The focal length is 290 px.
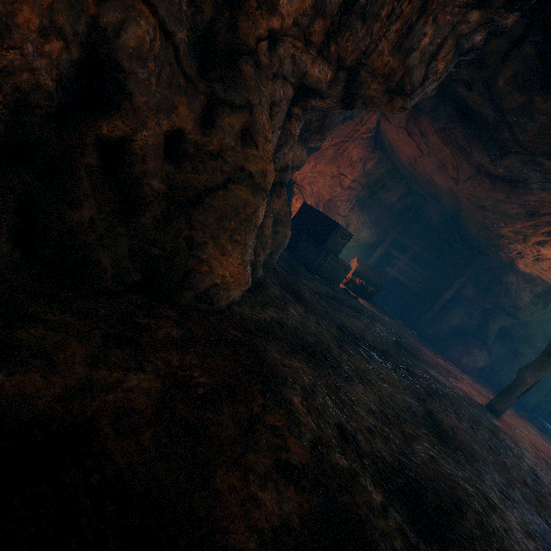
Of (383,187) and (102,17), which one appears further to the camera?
(383,187)

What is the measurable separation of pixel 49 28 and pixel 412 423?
15.4 feet

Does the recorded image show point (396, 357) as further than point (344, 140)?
No

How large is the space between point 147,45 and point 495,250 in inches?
486

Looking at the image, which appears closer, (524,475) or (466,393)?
(524,475)

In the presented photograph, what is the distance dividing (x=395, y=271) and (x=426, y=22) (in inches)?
453

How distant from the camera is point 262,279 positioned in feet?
15.0

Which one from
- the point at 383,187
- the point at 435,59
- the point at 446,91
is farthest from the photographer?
the point at 383,187

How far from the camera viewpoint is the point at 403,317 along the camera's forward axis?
13905 mm

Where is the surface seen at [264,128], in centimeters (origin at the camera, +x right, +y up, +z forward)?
(-12, 167, 328)

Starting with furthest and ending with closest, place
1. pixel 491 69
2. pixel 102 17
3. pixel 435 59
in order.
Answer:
pixel 491 69
pixel 435 59
pixel 102 17

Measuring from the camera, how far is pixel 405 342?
339 inches

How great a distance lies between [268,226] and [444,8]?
133 inches

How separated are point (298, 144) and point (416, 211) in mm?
9175

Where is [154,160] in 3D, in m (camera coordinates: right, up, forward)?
(-0.97, 0.92, 2.32)

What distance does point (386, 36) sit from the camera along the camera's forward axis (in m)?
3.62

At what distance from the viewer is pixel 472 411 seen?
525cm

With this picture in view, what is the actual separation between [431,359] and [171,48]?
987 centimetres

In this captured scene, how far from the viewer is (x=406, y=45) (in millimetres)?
3695

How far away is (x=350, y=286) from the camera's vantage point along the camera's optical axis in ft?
37.7

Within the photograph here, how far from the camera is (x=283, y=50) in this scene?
3.62m

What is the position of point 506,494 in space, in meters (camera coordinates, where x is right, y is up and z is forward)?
(2.54, -2.41, 3.14)

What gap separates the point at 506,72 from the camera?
4.33 m
